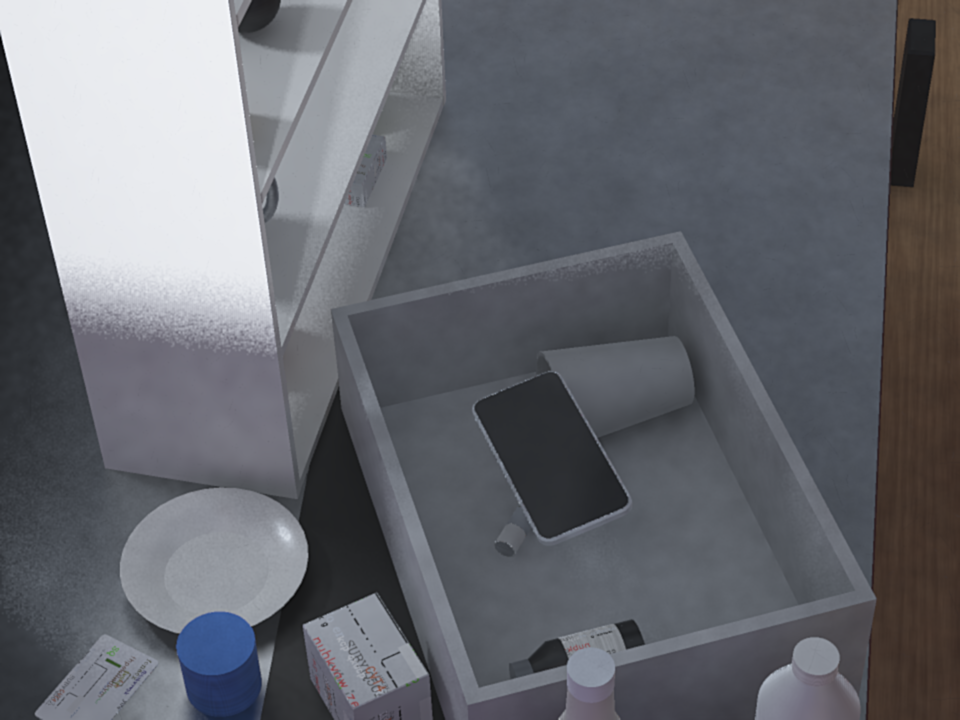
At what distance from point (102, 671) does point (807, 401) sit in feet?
2.050

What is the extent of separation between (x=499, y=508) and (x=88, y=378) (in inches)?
13.56

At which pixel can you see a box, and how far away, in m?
(366, 665), 1.505 m

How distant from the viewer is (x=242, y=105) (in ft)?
4.621

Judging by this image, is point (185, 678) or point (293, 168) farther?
point (293, 168)

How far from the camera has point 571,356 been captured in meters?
1.694

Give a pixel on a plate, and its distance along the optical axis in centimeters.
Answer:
(213,558), 166.2 centimeters

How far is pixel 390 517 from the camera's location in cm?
160.7

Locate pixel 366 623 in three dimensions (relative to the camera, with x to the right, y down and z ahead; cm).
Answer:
(-8.3, 19.3, 153.1)

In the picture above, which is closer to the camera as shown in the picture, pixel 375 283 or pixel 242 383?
pixel 242 383

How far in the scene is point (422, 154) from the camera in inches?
78.24

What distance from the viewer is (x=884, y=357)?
2837 millimetres

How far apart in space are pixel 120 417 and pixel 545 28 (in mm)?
690

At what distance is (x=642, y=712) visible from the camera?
58.60 inches

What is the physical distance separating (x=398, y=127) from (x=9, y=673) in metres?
0.685

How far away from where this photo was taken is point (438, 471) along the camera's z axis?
5.637 feet

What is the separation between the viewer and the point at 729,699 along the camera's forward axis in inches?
59.43

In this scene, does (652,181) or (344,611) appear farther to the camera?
(652,181)

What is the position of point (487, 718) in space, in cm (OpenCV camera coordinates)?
(0.5, 24.7, 143.7)
